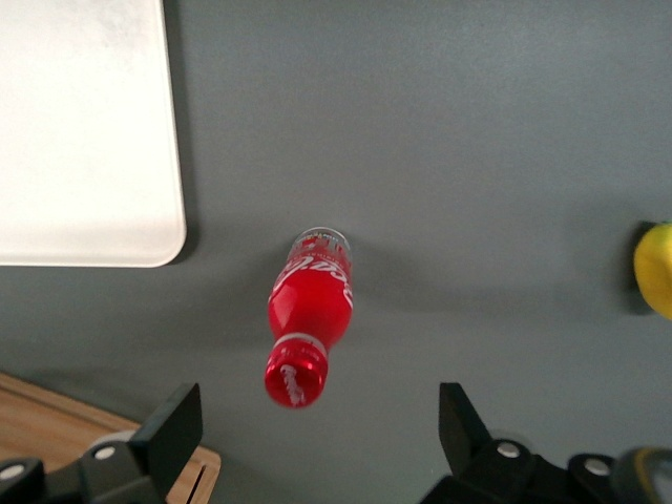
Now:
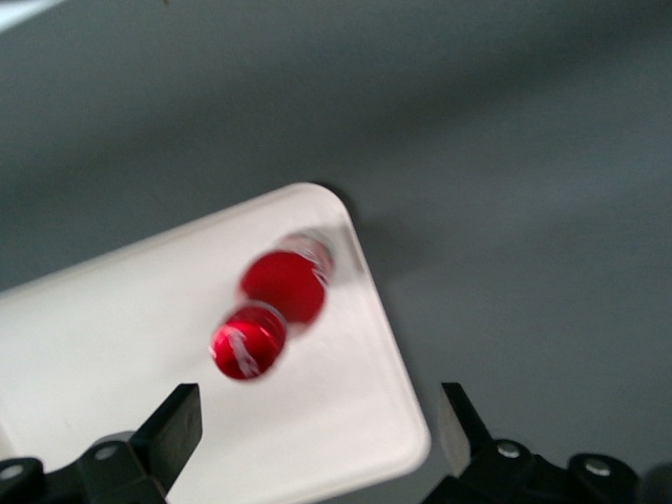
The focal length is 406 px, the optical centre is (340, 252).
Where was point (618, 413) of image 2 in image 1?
[379, 281]
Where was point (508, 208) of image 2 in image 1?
[335, 18]
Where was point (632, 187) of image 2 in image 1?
[466, 48]
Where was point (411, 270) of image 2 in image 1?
[214, 48]
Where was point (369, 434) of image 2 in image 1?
[128, 215]
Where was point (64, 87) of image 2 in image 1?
out of view
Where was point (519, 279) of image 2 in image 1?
[323, 104]
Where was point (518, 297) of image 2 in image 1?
[317, 123]
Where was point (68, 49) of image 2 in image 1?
out of view
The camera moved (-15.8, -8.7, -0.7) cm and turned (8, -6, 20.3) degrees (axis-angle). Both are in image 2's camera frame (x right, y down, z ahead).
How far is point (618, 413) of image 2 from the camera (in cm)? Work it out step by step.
In image 1: (379, 281)
Lens distortion: small
Without the rotation = (379, 281) rotated by (-8, 6, -20.3) degrees = (441, 315)
Shift in x = 441 - 618 = -177 px
Pixels from centre = 441 - 340 = 101 px
Depth = (focal length · move right - pixels from centre · move ahead) / shift = (406 · (-15.8) - 101 · (-0.7)) / (-177) = (-6414.8 - (-70.7)) / (-177) = -6344.1 / (-177) = 35.8 cm
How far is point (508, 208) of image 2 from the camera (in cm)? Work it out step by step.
In image 1: (335, 18)
Lens distortion: small
Without the rotation = (335, 18) rotated by (-8, 6, -20.3) degrees = (310, 96)
Shift in x = 310 - 508 = -198 px
Pixels from centre = 310 - 340 = -30 px
Depth = (focal length · move right - pixels from centre · move ahead) / shift = (406 · (-15.8) - (-30) · (-0.7)) / (-198) = (-6414.8 - 21) / (-198) = -6435.8 / (-198) = 32.5 cm
